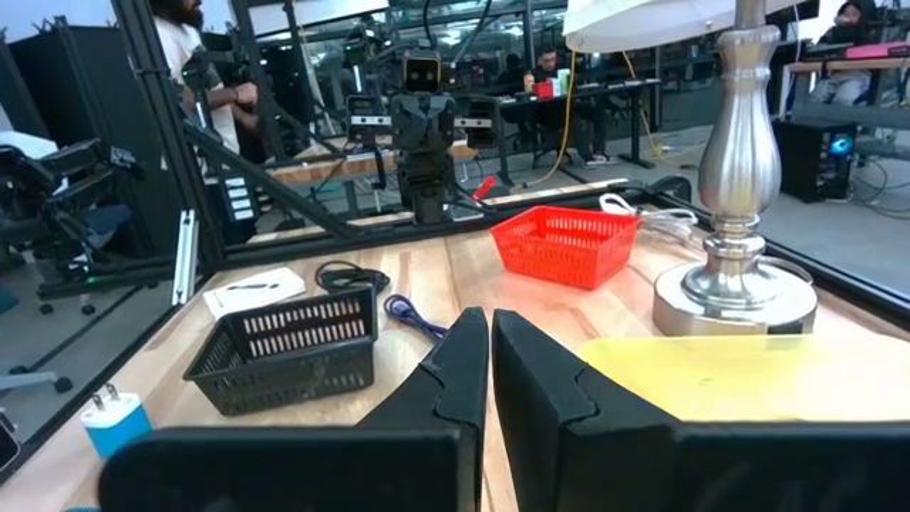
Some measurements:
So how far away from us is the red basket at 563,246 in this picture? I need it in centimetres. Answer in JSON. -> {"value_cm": 51.8}
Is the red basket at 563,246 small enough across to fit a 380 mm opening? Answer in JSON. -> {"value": true}
